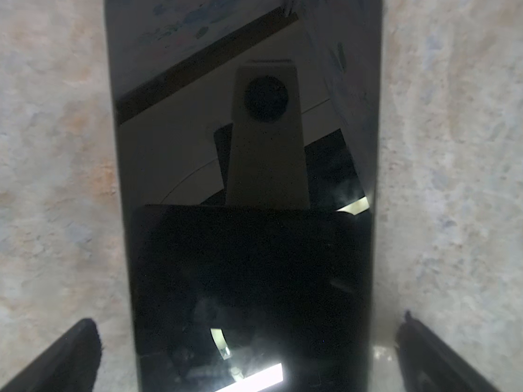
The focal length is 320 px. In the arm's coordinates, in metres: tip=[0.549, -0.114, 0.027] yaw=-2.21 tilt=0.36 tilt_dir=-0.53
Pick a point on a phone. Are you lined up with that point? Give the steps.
Phone: at (243, 167)
Spot straight below the gripper: (245, 332)
Error right in the image ≈ 0.000 m
Error up in the image ≈ 0.047 m
Image right, in the arm's axes = (cos(yaw), sin(yaw)) = (cos(-2.21), sin(-2.21)) = (-0.597, -0.803)
Image up, in the arm's axes = (-sin(yaw), cos(yaw)) = (0.803, -0.597)
Move = error right × image right + error up × image up = 0.000 × (-0.597, -0.803) + 0.047 × (0.803, -0.597) = (0.038, -0.028) m
New position = tip + move = (0.549, -0.114) + (0.038, -0.028) = (0.587, -0.142) m
Distance to move = √(0.038² + (-0.028)²) = 0.047 m
Lined up (within 0.02 m)? 0.047 ≥ 0.02, so no
